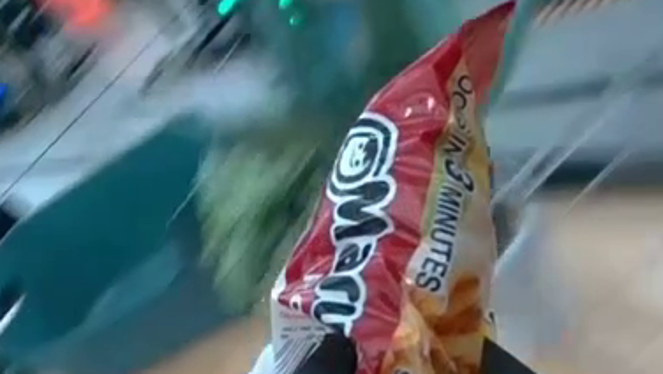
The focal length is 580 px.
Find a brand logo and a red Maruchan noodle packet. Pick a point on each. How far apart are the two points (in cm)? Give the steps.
Brand logo: pixel (360, 184), depth ≈ 9.7 cm
Red Maruchan noodle packet: pixel (383, 283), depth ≈ 8.6 cm
Difference across the image ≈ 1.6 cm
Depth difference = 9.7 - 8.6 = 1.1 cm
Distance = √(difference across the image² + depth difference²) = √(1.6² + 1.1²) = 1.9 cm
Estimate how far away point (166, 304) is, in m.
0.45
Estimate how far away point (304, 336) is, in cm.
9.4
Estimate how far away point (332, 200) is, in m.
0.10
